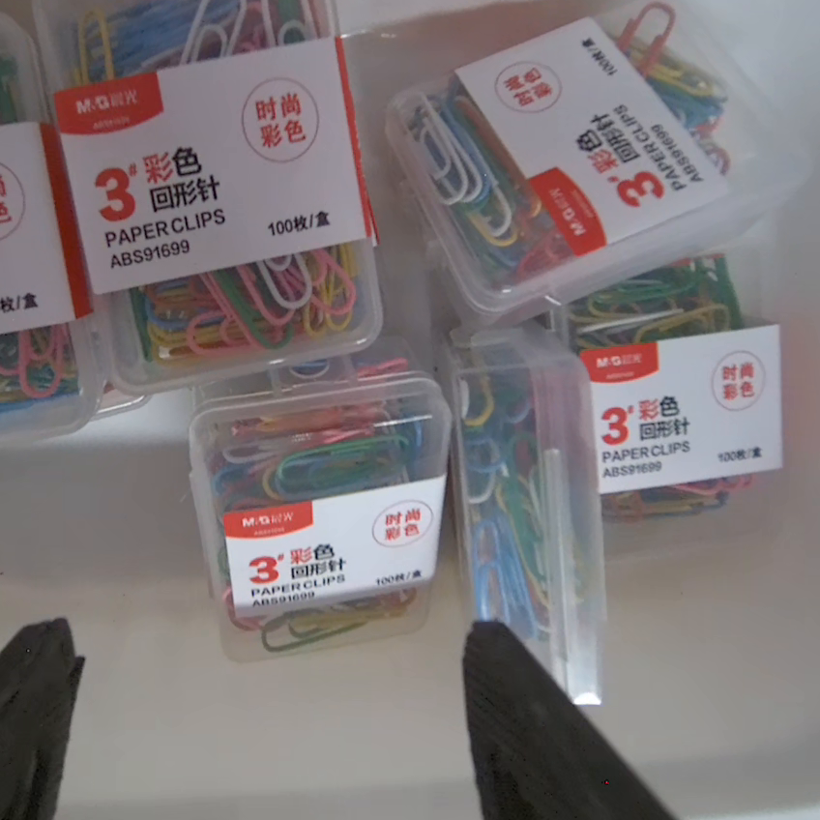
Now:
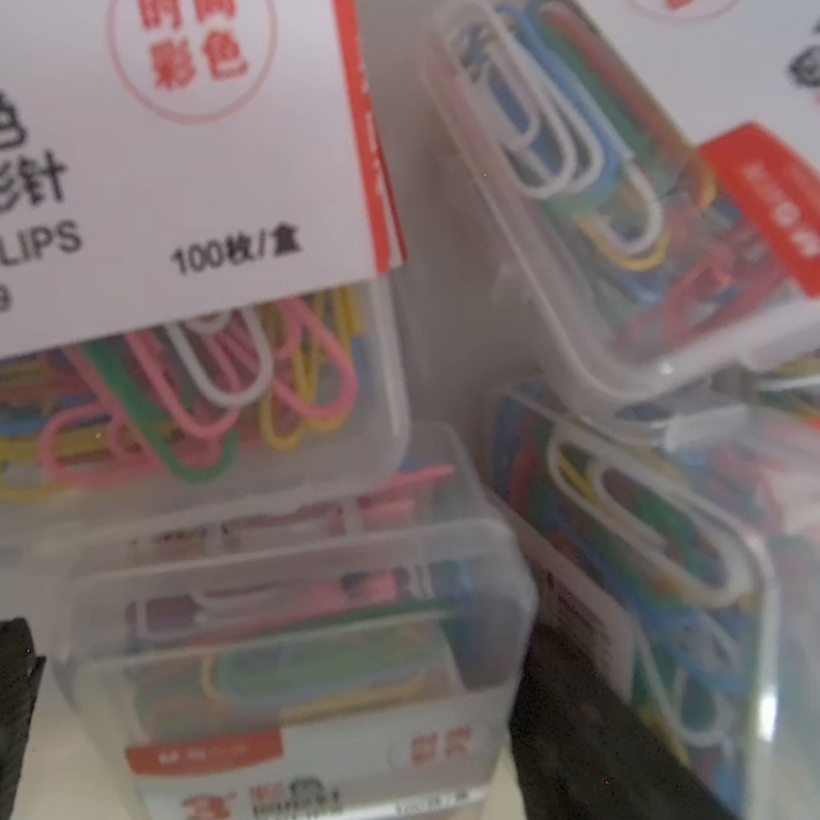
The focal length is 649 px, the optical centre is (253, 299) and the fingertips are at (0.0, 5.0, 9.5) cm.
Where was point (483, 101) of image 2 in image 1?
[420, 150]
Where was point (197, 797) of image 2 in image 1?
[260, 557]
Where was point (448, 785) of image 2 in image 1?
[407, 560]
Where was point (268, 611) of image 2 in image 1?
[303, 434]
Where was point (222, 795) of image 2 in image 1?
[275, 556]
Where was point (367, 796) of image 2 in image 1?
[359, 565]
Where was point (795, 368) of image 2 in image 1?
[603, 317]
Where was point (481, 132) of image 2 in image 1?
[419, 168]
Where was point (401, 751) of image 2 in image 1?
[379, 527]
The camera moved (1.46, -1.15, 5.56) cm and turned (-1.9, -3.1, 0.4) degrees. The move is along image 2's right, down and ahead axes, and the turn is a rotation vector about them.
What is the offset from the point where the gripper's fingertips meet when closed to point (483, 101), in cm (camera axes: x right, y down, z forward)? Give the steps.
In image 1: (420, 150)
Lens distortion: small
Without the rotation = (420, 150) rotated by (1.9, 3.1, -0.4) degrees = (458, 123)
Shift in x = 458 - 483 = -25 px
Pixels from centre = 458 - 253 = 205 px
Depth = (focal length · move right - pixels from centre · move ahead) / shift = (649 · 1.46 - 205 · 5.56) / (-25) = (947.54 - 1139.8) / (-25) = -192.26 / (-25) = 7.7 cm
Right of the camera = (x - centre x) · depth / focal length = (483 - 253) · 7.7 / 649 = 2.7 cm
Down from the camera = (y - centre y) · depth / focal length = (101 - 299) · 7.7 / 649 = -2.3 cm
Offset = (right, down, depth) - fingertips = (2.7, -2.3, 7.7) - (0.0, 5.0, 9.5) = (2.7, -7.3, -1.8) cm
If I closed now, would that point be between the fingertips? no
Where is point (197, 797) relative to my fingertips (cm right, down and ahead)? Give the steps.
In image 1: (260, 557)
Lens distortion: small
Without the rotation = (260, 557) rotated by (1.9, 3.1, -0.4) degrees = (297, 533)
Shift in y = 533 - 797 = -264 px
Pixels from centre = 533 - 299 = 234 px
Depth = (focal length · move down - pixels from centre · move ahead) / shift = (649 · (-1.15) - 234 · 5.56) / (-264) = (-746.35 - 1301.04) / (-264) = -2047.39 / (-264) = 7.8 cm
Right of the camera ≈ -0.7 cm
Down from the camera ≈ 5.6 cm
Offset = (right, down, depth) - fingertips = (-0.7, 5.6, 7.8) - (0.0, 5.0, 9.5) = (-0.7, 0.6, -1.7) cm
If I closed now, would that point be between the fingertips? yes
